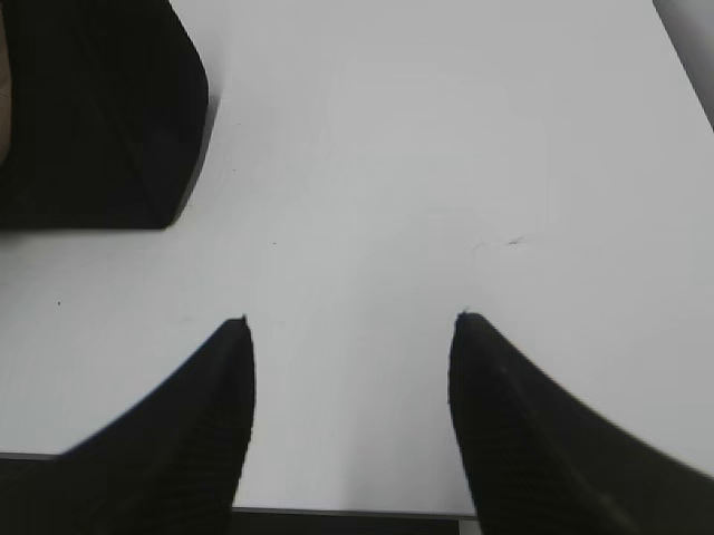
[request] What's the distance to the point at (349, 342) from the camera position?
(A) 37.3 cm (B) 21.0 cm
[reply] A
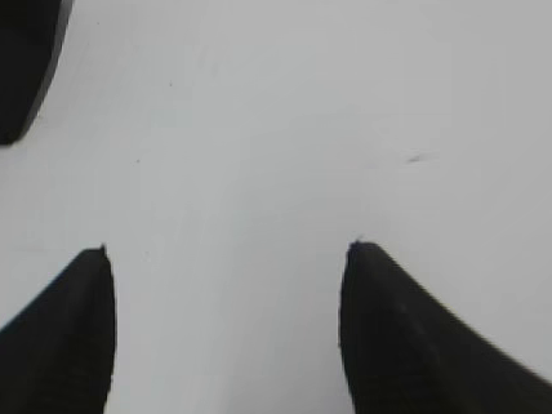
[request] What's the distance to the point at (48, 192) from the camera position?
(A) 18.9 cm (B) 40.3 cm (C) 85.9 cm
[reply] B
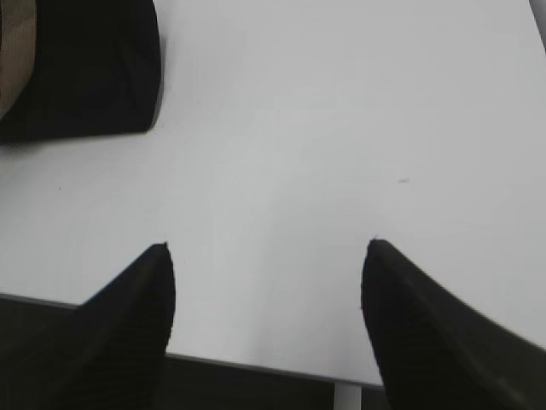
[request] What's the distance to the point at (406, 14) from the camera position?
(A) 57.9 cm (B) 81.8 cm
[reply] A
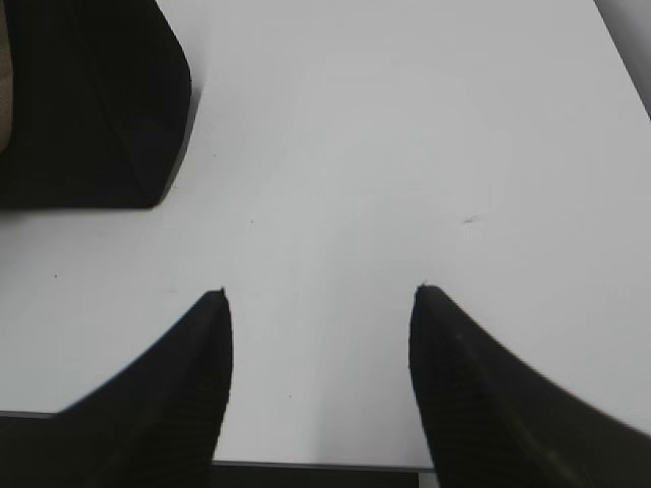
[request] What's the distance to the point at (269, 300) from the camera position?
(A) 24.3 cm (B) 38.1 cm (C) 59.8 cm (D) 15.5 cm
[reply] B
